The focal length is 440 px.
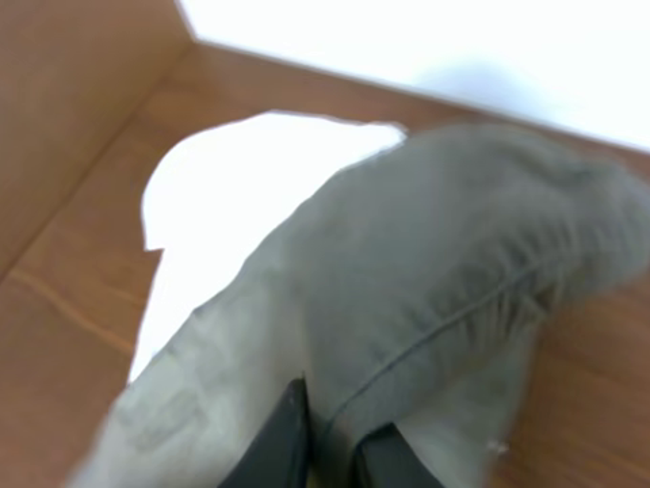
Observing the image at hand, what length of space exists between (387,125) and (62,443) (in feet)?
1.292

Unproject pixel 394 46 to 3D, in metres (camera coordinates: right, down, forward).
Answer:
(0.067, -0.188, 0.418)

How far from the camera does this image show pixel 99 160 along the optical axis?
0.475 m

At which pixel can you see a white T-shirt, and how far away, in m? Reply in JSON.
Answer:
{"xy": [232, 191], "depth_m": 0.405}

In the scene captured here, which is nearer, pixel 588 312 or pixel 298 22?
pixel 588 312

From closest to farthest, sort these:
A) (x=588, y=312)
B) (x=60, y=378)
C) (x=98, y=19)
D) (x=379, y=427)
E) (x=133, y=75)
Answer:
(x=379, y=427) < (x=588, y=312) < (x=60, y=378) < (x=98, y=19) < (x=133, y=75)

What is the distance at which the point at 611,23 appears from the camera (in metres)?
0.309

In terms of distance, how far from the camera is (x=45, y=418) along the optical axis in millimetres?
355

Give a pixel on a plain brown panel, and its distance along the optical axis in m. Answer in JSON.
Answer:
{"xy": [2, 163], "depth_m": 0.406}

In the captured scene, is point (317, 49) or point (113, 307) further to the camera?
point (317, 49)

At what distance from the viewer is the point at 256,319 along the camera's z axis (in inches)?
7.78

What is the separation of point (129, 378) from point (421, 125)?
349mm

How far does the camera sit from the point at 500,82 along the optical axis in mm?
396

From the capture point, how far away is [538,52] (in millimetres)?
354

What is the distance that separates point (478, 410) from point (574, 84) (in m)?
0.275

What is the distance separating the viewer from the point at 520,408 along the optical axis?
0.310 m

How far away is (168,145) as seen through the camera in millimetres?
468

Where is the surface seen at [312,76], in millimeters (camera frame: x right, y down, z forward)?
(-14, -185, 485)

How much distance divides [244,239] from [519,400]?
0.247m
